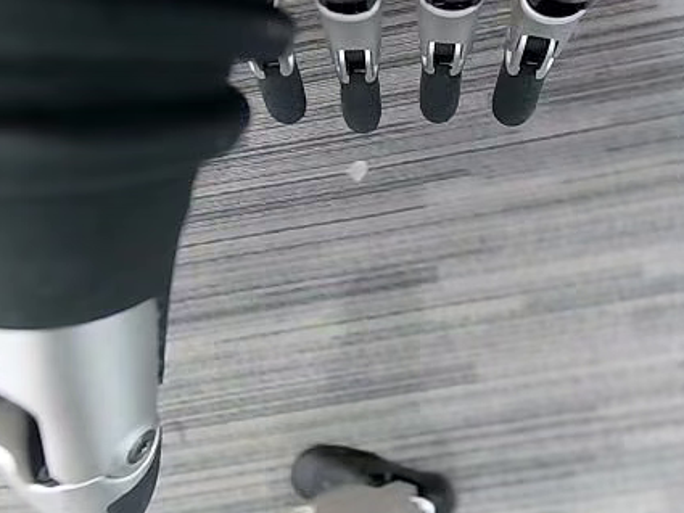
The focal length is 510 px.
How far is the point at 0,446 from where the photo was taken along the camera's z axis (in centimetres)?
7.7

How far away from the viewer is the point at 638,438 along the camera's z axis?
58.8 cm

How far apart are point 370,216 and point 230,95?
57.9 centimetres

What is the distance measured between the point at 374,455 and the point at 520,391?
0.614 feet

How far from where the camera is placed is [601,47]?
638mm

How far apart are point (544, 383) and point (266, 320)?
33.9cm

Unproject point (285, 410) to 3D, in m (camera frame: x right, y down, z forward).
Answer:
(-0.069, 0.186, 0.625)

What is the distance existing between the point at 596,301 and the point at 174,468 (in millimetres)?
542

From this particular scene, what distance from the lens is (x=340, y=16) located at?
147 millimetres

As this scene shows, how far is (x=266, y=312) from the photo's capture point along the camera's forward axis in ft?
2.10

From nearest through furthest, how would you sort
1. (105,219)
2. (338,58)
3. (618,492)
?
(105,219)
(338,58)
(618,492)

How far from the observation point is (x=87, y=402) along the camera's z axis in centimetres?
7.3

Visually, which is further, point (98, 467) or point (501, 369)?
point (501, 369)

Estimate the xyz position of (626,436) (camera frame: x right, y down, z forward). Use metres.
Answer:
(0.322, 0.204, 0.589)

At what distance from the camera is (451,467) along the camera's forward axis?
60.1 centimetres

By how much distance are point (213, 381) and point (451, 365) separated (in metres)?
0.29

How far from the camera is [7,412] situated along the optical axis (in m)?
0.07

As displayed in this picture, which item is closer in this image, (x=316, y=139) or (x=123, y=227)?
(x=123, y=227)

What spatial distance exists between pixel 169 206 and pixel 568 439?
2.085 ft

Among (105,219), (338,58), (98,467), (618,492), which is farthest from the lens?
(618,492)

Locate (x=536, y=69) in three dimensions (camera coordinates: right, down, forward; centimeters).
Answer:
(6.0, -5.8, 15.6)

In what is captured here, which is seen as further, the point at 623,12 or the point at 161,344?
the point at 623,12

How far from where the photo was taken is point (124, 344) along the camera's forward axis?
71 mm
